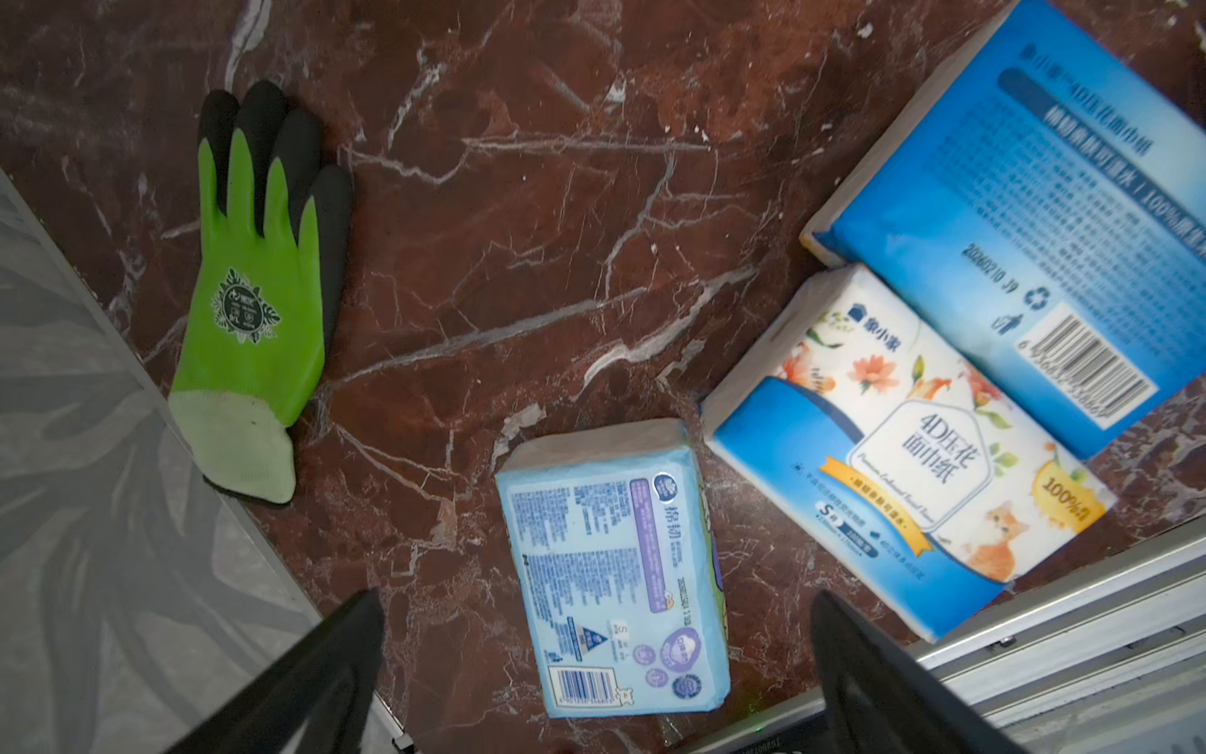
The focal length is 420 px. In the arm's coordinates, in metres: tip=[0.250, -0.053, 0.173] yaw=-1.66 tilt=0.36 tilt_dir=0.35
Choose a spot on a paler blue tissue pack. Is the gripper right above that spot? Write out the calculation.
Paler blue tissue pack: at (600, 493)
Where the gripper would land: (637, 451)
Offset right in the picture ≈ -0.017 m
Offset up in the picture ≈ -0.019 m
Picture right, in the arm's axes = (cos(yaw), sin(yaw)) = (cos(-1.66), sin(-1.66)) = (-0.089, -0.996)
Picture up, in the arm's axes = (-sin(yaw), cos(yaw)) = (0.996, -0.089)
Move = offset right × picture right + offset up × picture up = -0.017 × (-0.089, -0.996) + (-0.019) × (0.996, -0.089) = (-0.017, 0.019) m
Goal = tip + move = (0.250, -0.053) + (-0.017, 0.019) = (0.233, -0.034) m
Length of the move = √((-0.017)² + 0.019²) = 0.025 m
Lined up (within 0.02 m)? 0.025 ≥ 0.02, so no
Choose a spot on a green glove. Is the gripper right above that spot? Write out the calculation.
Green glove: at (274, 205)
Where the gripper would land: (637, 451)
Offset right in the picture ≈ -0.215 m
Offset up in the picture ≈ 0.121 m
Picture right, in the arm's axes = (cos(yaw), sin(yaw)) = (cos(-1.66), sin(-1.66)) = (-0.089, -0.996)
Picture up, in the arm's axes = (-sin(yaw), cos(yaw)) = (0.996, -0.089)
Move = offset right × picture right + offset up × picture up = -0.215 × (-0.089, -0.996) + 0.121 × (0.996, -0.089) = (0.140, 0.203) m
Goal = tip + move = (0.250, -0.053) + (0.140, 0.203) = (0.390, 0.150) m
Length of the move = √(0.140² + 0.203²) = 0.247 m
Lined up (within 0.02 m)? 0.247 ≥ 0.02, so no
